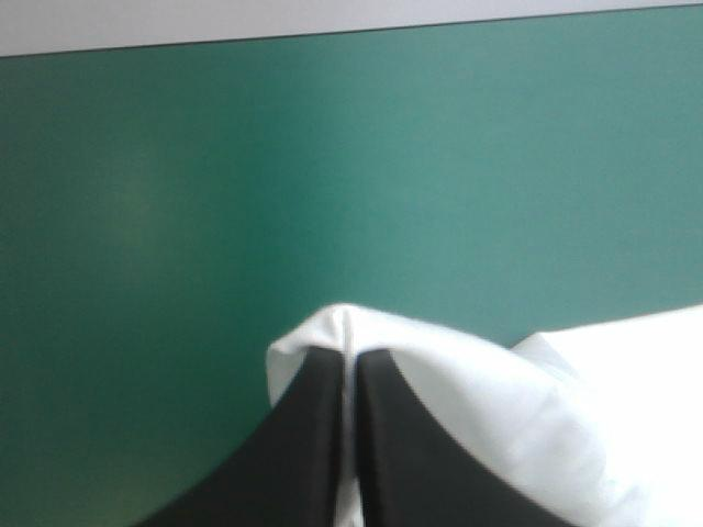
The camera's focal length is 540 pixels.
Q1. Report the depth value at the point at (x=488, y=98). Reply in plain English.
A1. Close to 13.3 inches.

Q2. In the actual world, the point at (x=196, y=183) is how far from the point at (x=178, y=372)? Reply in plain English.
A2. 4.4 inches or so.

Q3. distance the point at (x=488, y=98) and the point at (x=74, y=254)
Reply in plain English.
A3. Estimated: 10.4 inches.

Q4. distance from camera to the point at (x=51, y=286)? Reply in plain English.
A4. The camera is 12.1 inches from the point at (x=51, y=286).

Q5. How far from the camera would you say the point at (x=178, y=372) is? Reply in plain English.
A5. It's 11.2 inches away.

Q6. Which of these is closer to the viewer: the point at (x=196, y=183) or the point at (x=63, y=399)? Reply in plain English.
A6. Pretty sure it's the point at (x=63, y=399).

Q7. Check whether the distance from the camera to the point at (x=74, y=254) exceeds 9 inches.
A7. yes

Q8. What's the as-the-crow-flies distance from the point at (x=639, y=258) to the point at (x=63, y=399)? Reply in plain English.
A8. About 12.3 inches, straight-line.

